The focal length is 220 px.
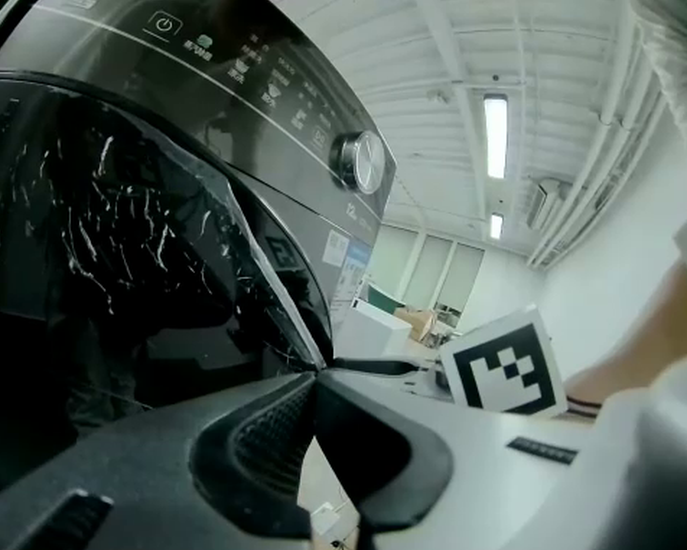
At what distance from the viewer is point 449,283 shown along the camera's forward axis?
519.2 cm

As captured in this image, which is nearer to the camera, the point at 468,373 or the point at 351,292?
the point at 468,373

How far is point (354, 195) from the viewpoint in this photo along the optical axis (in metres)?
0.228

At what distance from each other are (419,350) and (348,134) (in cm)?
420.9

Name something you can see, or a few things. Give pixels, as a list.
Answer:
- dark grey washing machine (208, 62)

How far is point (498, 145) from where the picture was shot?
5.501ft

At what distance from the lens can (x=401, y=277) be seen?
571.9cm

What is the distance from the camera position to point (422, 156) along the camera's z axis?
2.991 meters

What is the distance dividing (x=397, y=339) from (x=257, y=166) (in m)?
2.340

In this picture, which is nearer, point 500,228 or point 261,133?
point 261,133

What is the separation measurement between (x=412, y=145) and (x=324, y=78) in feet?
10.842

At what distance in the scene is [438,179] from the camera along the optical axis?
3.410m

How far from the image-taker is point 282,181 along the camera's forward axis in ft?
0.485

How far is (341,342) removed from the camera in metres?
2.210

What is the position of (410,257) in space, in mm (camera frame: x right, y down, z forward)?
(1766, -448, 5682)

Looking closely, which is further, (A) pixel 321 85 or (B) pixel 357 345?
(B) pixel 357 345

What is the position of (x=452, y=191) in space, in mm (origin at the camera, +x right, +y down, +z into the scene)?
(1927, -1434, 3535)

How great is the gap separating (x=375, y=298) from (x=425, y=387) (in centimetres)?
573.8
